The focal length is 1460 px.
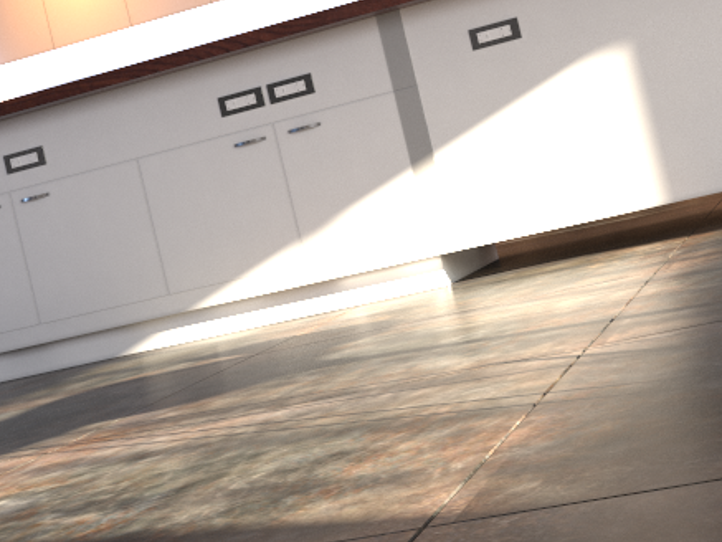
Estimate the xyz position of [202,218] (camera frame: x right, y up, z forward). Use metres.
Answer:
(-0.54, 0.18, 4.99)

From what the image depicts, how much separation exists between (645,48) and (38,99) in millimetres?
2050

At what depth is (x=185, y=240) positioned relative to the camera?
5.01 meters

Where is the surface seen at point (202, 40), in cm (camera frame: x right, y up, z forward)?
(-88, 127, 802)

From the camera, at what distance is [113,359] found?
5.14 meters

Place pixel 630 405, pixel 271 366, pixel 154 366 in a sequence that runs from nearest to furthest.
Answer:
pixel 630 405 < pixel 271 366 < pixel 154 366

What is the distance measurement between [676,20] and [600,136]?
424 millimetres

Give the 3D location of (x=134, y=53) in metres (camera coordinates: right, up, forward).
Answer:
(-1.27, 1.22, 8.15)

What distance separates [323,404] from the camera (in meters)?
2.68

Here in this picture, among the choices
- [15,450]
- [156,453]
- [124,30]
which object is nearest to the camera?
[156,453]

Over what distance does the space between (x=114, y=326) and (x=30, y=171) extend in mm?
628

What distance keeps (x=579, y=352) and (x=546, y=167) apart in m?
2.13

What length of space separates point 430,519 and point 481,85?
10.5 ft

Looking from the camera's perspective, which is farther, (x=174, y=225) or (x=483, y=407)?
(x=174, y=225)

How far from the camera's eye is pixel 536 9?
15.0 ft

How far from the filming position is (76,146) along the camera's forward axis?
16.7 feet

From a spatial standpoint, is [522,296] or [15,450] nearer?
[15,450]

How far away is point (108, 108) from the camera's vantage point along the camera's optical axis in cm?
505

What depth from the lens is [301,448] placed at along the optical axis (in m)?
2.24

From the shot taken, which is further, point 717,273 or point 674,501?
point 717,273

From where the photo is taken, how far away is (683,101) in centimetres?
446

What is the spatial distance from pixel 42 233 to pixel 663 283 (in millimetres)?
2607

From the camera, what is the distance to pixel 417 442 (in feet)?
6.74
